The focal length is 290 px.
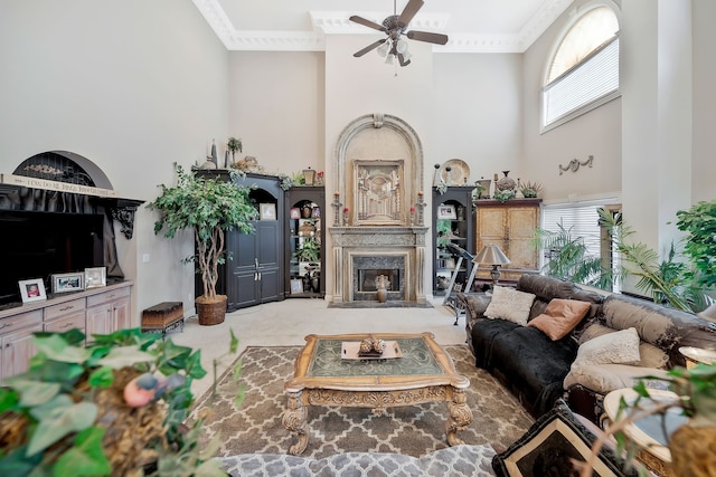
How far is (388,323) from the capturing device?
176 inches

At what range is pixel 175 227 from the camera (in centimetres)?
383

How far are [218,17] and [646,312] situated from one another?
24.4 feet

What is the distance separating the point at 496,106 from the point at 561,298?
505cm

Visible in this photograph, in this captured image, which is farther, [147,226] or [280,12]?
[280,12]

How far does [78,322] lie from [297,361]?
220 cm

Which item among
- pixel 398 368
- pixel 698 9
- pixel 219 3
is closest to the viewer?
pixel 398 368

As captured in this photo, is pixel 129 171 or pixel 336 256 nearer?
pixel 129 171

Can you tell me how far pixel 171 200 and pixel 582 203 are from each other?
6.10 meters

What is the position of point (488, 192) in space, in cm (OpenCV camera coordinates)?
(275, -97, 603)

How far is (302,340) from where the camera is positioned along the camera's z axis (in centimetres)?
379

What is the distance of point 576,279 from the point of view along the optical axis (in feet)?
11.8

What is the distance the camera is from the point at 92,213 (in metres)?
3.06

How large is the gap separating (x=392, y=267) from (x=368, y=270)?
1.64 feet

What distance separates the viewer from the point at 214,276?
4.56 meters

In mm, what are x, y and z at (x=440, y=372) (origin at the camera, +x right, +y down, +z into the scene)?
(599, 977, 2076)

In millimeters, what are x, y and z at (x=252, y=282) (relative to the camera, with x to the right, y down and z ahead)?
(-1940, 801, 5234)

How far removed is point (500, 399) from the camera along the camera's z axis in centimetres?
246

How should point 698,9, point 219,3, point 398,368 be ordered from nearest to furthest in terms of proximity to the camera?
point 398,368 < point 698,9 < point 219,3

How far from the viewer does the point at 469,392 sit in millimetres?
2562

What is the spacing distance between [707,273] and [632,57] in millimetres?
2677

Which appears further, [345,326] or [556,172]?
[556,172]

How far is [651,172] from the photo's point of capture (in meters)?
3.10
